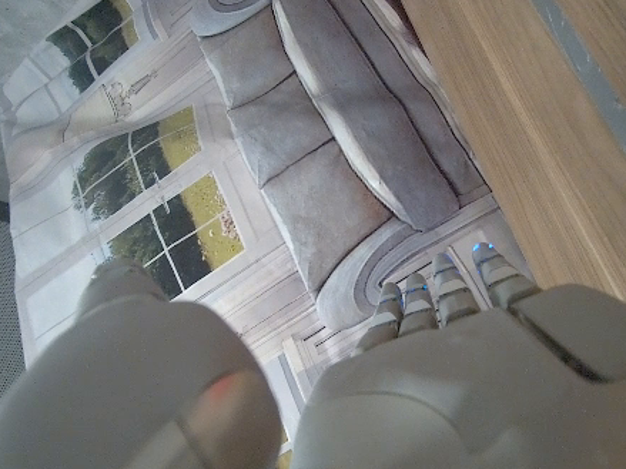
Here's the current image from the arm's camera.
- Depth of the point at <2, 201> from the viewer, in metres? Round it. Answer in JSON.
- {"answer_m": 1.58}
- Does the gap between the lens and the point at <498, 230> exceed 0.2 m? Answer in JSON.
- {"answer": true}
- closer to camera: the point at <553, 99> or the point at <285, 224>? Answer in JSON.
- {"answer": "point at <553, 99>"}
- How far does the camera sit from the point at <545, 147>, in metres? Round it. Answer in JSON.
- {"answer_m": 0.26}
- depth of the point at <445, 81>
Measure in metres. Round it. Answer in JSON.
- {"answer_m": 0.47}
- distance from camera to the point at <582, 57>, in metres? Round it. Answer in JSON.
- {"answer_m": 0.19}
